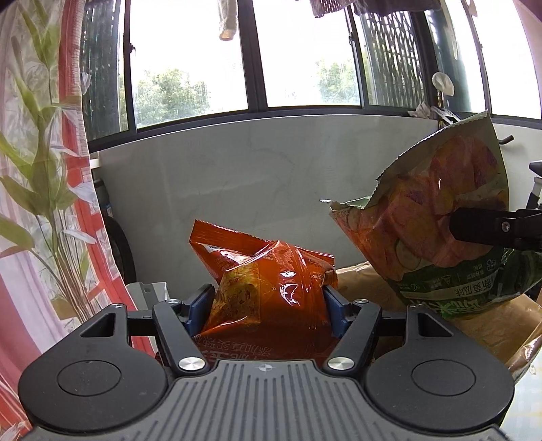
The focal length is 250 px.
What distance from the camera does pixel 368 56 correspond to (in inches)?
56.48

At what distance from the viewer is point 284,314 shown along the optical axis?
117mm

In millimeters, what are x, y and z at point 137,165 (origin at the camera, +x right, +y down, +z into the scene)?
(-667, -329, 1165)

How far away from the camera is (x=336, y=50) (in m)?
1.331

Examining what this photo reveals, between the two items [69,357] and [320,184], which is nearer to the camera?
[69,357]

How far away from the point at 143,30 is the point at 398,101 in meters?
1.835

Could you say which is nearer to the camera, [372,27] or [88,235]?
[88,235]

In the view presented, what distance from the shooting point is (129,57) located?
1052 millimetres

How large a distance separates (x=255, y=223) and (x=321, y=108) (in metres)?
0.814

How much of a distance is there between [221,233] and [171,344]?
103mm

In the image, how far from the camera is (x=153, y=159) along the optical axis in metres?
1.178

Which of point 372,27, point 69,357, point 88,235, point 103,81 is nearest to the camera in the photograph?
point 69,357

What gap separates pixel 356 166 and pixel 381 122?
353 millimetres

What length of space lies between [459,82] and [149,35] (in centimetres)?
218.0

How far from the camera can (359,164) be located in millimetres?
1465

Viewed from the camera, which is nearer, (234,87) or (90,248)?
(90,248)

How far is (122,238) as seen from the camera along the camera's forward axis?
3.617 ft

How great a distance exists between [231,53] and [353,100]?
83.6cm

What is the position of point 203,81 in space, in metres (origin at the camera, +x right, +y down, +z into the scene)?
(-0.355, -0.835, 1.233)

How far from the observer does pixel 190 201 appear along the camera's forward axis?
50.79 inches

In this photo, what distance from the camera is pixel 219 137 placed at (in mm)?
1230

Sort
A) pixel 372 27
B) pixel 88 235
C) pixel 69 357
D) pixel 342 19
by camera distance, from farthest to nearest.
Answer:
pixel 372 27 → pixel 342 19 → pixel 88 235 → pixel 69 357

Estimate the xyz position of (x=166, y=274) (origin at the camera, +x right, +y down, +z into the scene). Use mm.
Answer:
(-582, 264, 1384)
